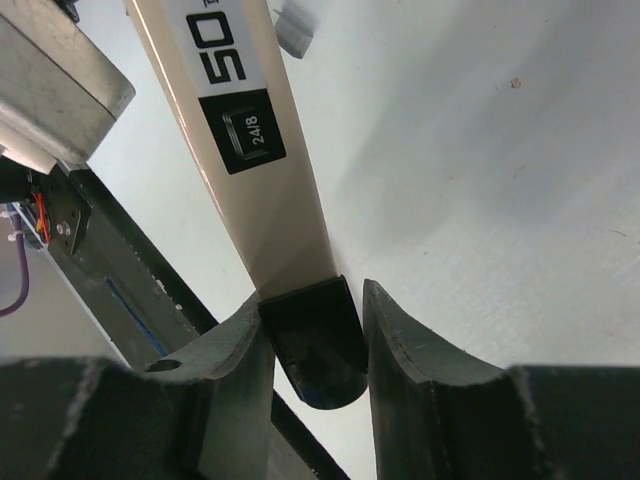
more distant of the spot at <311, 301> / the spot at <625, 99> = spot at <625, 99>
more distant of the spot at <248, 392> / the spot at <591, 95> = spot at <591, 95>
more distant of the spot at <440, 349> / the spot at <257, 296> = spot at <257, 296>
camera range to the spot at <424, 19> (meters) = 0.174
